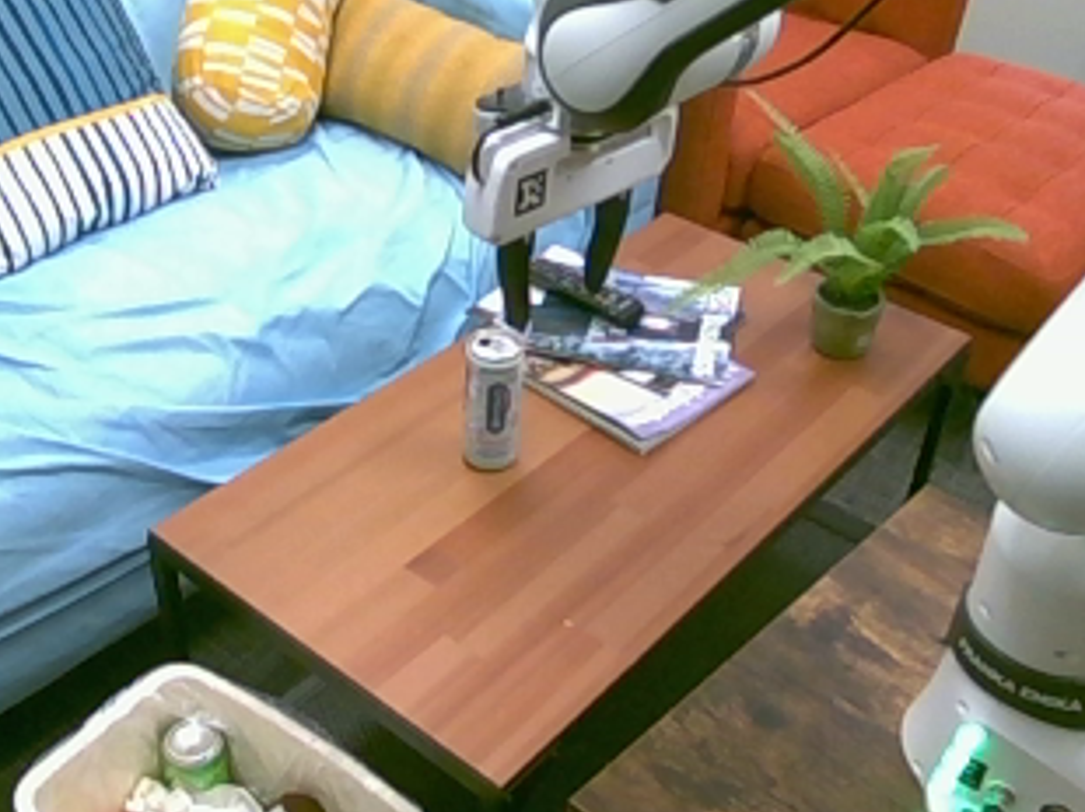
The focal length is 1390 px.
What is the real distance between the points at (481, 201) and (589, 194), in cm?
10.5
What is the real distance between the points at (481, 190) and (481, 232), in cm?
3.2
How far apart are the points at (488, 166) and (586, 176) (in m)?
0.097
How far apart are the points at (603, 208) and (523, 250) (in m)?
0.098
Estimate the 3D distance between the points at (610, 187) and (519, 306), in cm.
11.5
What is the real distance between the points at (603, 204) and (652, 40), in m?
0.298
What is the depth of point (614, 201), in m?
1.090
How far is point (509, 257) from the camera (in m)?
1.055
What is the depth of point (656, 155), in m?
1.087
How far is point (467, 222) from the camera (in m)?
1.010
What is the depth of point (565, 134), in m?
1.000
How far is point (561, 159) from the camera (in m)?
1.013
